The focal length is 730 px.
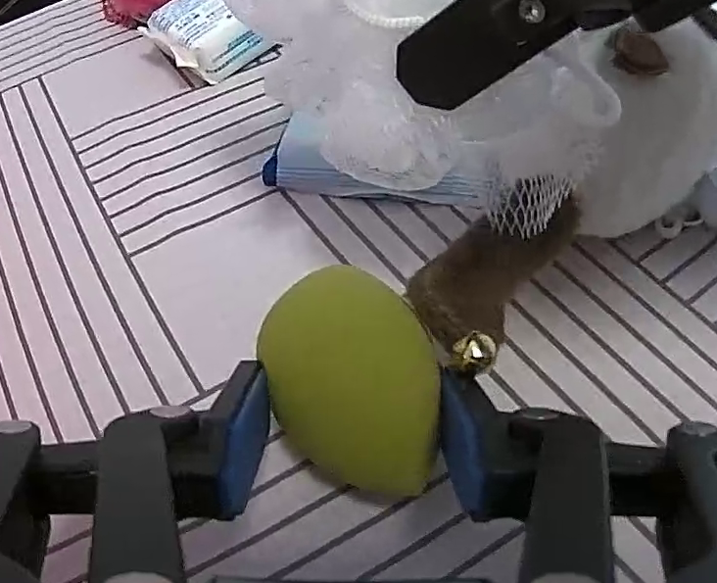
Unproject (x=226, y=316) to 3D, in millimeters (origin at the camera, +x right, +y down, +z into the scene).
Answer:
(-38, 8, 207)

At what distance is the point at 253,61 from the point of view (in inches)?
11.60

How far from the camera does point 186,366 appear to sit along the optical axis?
19.7 centimetres

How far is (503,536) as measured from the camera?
159 millimetres

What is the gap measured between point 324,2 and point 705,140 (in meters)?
0.109

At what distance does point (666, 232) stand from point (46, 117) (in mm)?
243

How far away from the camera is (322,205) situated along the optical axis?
234mm

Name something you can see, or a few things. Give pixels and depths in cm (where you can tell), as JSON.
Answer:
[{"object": "small brass bell", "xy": [475, 355]}, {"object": "smooth olive-green egg-shaped sponge", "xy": [351, 406], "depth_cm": 15.0}, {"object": "striped tabletop", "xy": [109, 234], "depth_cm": 23.3}, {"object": "white fluffy plush", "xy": [667, 136], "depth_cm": 17.8}]

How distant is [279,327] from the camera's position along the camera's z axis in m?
0.156

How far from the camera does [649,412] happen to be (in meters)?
0.177

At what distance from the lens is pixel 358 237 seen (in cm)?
22.4

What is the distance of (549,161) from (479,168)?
0.055 ft

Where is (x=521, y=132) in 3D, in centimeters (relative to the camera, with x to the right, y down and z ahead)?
(3.7, -3.5, 15.9)

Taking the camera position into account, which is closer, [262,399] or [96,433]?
[262,399]

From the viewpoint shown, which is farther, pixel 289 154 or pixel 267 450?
pixel 289 154

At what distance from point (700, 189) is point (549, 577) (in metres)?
0.176

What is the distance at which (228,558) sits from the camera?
16.0 cm

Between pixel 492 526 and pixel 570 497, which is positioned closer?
pixel 570 497
